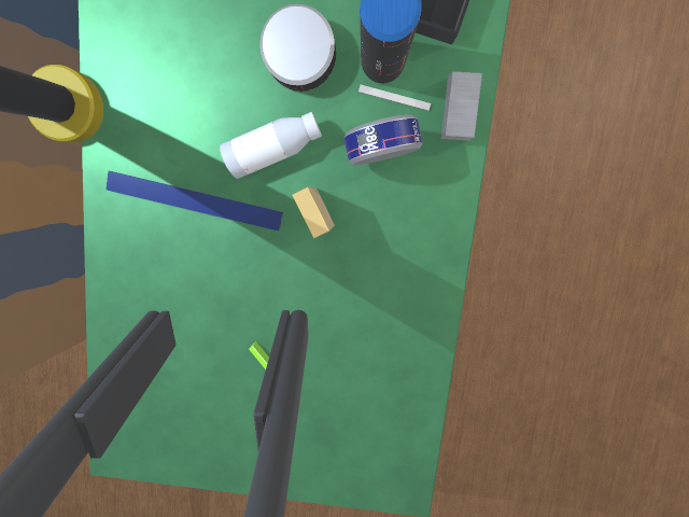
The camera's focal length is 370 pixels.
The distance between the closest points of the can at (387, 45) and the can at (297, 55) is 3.0 centimeters.
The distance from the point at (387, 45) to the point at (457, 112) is 13.3 centimeters.
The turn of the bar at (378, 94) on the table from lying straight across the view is 15°.
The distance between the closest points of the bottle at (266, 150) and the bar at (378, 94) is 6.2 centimeters.
